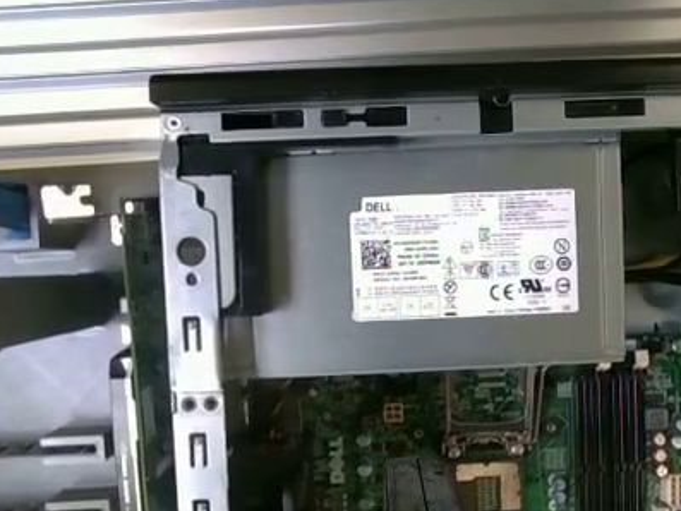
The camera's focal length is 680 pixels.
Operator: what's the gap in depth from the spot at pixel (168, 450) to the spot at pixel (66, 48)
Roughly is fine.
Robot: The gap is 6 centimetres.
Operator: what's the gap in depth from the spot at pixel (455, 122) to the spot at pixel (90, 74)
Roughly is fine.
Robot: The gap is 17 centimetres.
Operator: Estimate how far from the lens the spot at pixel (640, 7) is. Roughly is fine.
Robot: Somewhere near 38 centimetres.
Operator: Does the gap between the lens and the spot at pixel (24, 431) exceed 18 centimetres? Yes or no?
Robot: yes
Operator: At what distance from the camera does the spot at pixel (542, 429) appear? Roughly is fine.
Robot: Maybe 37 centimetres.
